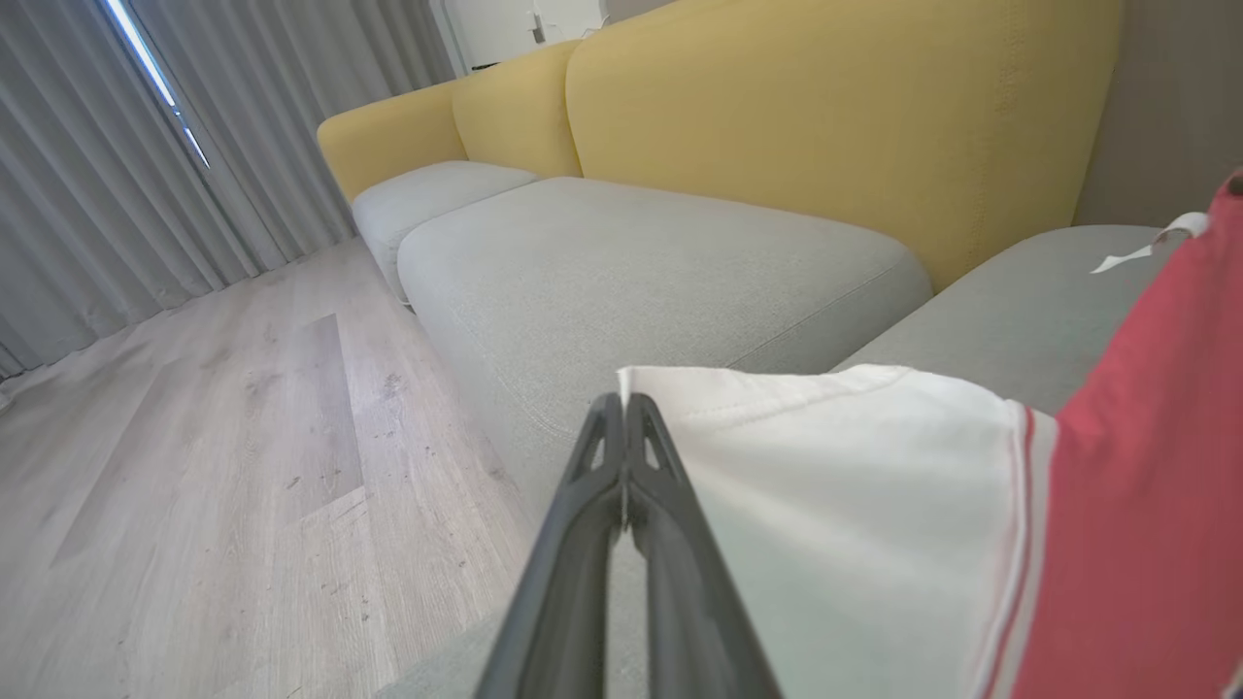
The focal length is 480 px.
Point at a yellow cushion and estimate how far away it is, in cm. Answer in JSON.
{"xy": [890, 115], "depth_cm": 59.7}
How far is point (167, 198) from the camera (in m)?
2.440
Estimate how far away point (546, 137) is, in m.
1.452
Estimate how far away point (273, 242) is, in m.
2.749
